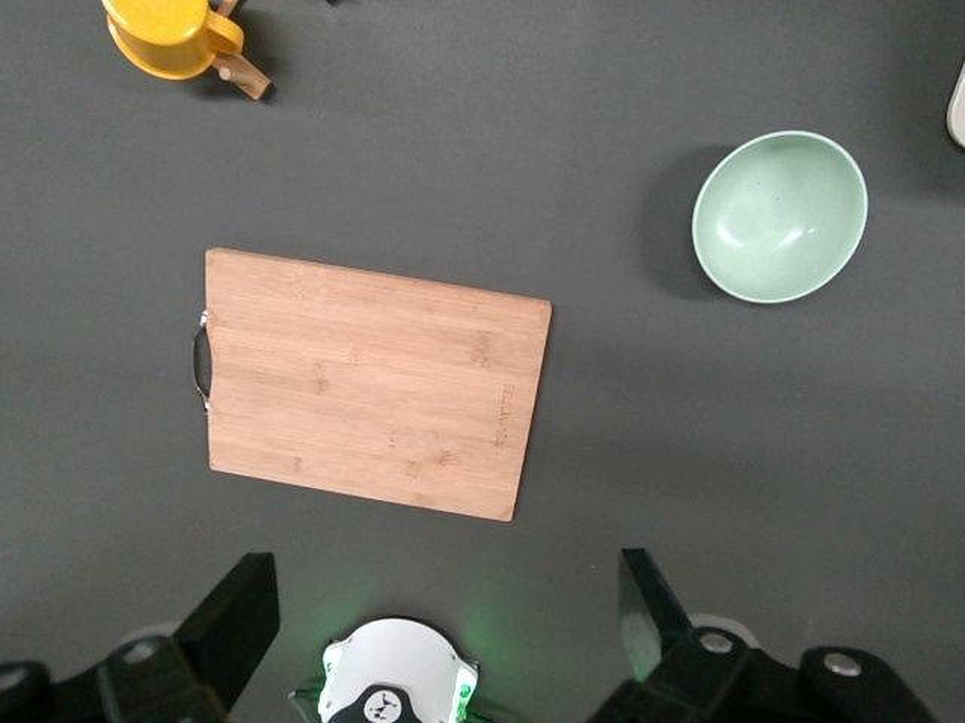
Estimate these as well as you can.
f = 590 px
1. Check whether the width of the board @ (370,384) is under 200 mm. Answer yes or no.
No.
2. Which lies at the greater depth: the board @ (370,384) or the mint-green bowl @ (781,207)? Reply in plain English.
Between the board @ (370,384) and the mint-green bowl @ (781,207), the one lying at greater depth is the board.
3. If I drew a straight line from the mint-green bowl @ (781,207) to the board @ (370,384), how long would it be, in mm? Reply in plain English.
The Euclidean distance from the mint-green bowl @ (781,207) to the board @ (370,384) measures 410 mm.
